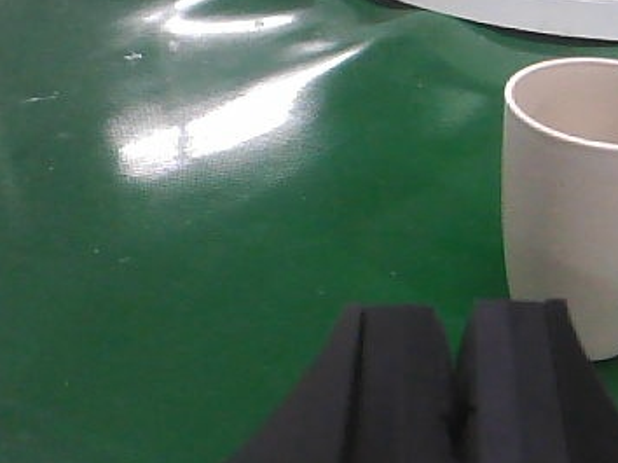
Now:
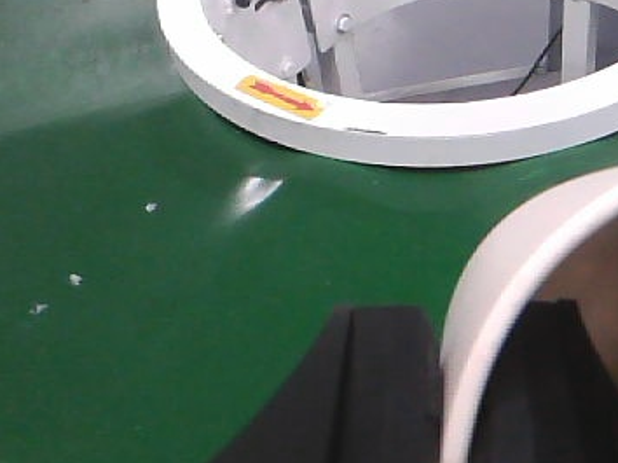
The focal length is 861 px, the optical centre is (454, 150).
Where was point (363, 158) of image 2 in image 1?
[475, 15]
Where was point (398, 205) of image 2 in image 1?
[503, 55]
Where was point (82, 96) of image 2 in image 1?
out of view
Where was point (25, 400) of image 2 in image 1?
[98, 102]
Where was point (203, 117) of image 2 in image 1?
out of view
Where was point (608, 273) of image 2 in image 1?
out of view
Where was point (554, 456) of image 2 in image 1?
on the gripper
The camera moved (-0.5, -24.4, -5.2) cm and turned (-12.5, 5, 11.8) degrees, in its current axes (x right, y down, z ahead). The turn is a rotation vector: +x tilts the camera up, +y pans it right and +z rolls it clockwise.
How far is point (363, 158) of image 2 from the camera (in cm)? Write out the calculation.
Match in image 1: (475, 15)
Lens distortion: small
Corrected for the turn = (475, 15) rotated by (12.5, -5, -11.8) degrees = (349, -181)
Shift in y = -181 - 158 = -339 px
Pixels from centre = -181 - 150 = -331 px
Depth = (focal length * move down - pixels from centre * move ahead) / shift = (861 * (-24.4) - (-331) * (-5.2)) / (-339) = (-21008.4 - 1721.2) / (-339) = -22729.6 / (-339) = 67.0 cm
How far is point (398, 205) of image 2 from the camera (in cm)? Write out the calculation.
Match in image 1: (503, 55)
Lens distortion: small
Corrected for the turn = (503, 55) rotated by (12.5, -5, -11.8) degrees = (387, -142)
Shift in y = -142 - 205 = -347 px
Pixels from centre = -142 - 150 = -292 px
Depth = (focal length * move down - pixels from centre * move ahead) / shift = (861 * (-24.4) - (-292) * (-5.2)) / (-347) = (-21008.4 - 1518.4) / (-347) = -22526.8 / (-347) = 64.9 cm
